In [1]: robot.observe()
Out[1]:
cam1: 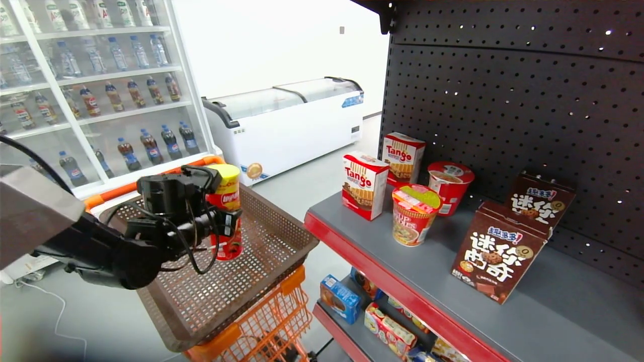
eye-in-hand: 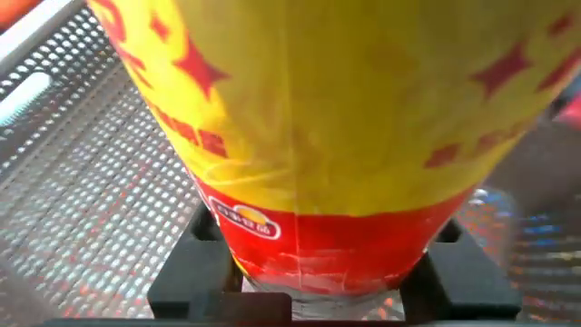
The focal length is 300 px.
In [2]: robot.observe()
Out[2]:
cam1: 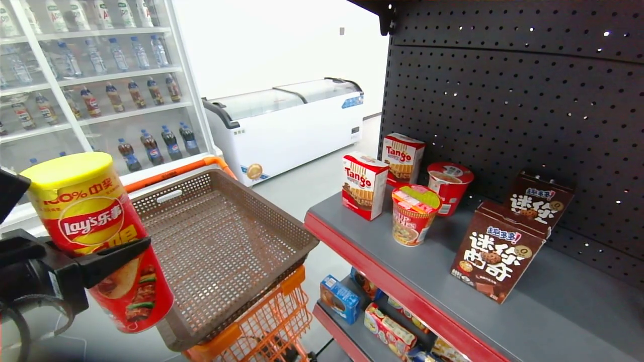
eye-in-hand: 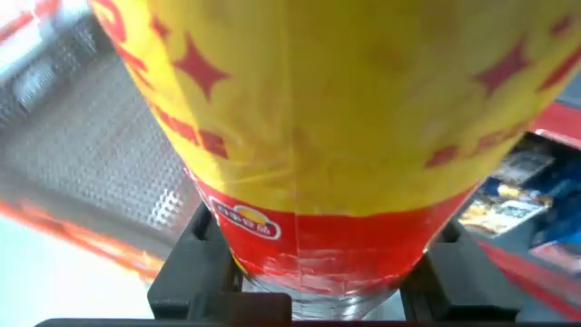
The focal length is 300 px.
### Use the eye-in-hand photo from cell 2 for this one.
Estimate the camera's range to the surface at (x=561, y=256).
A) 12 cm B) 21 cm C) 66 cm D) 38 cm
C) 66 cm

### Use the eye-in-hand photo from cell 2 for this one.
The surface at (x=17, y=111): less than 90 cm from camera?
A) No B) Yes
B) Yes

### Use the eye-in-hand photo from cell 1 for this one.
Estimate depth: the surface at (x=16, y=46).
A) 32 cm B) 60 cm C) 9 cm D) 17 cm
A) 32 cm

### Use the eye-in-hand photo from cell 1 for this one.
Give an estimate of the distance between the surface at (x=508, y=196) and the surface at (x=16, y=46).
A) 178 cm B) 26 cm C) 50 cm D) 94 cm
C) 50 cm

